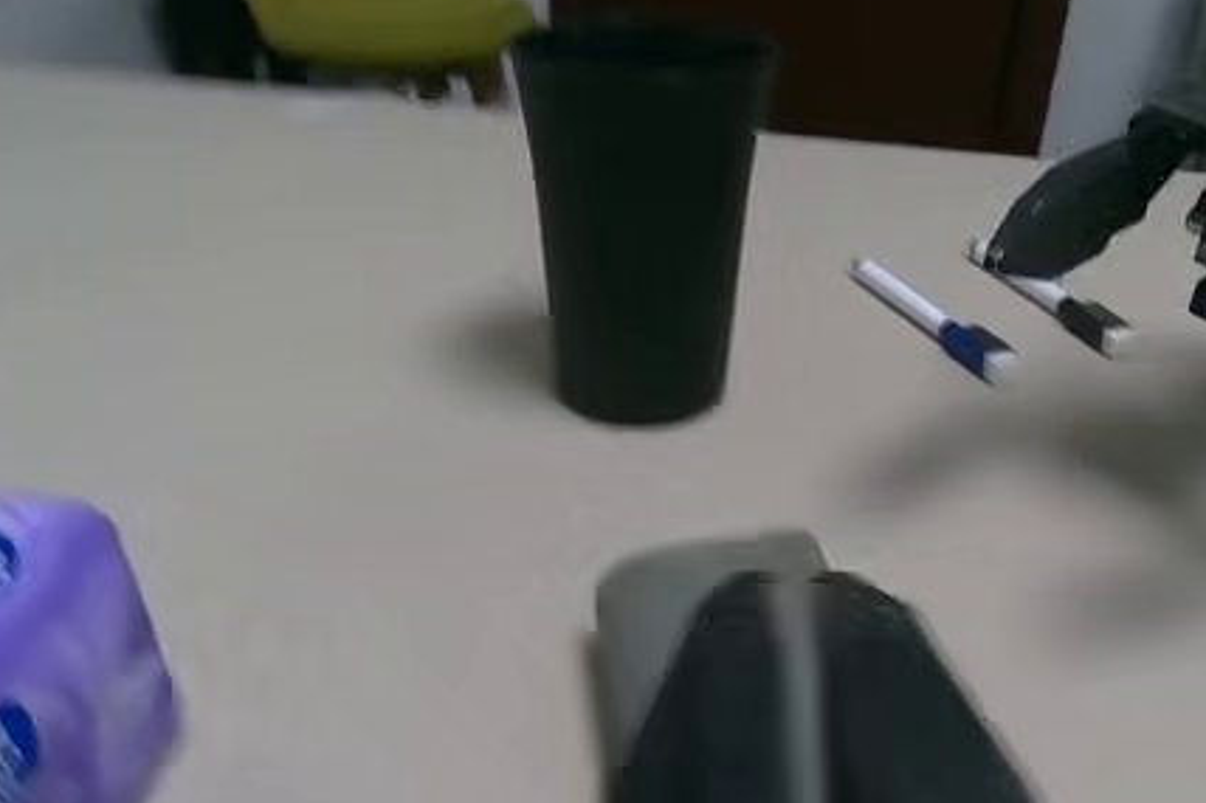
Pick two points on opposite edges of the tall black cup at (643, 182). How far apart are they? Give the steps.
Real size ≈ 13.2 cm
Endpoints: (643, 23), (643, 421)
Apparent size = 421 − 23 = 398 px
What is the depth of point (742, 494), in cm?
34.4
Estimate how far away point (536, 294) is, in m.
0.467
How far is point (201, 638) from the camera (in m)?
0.280
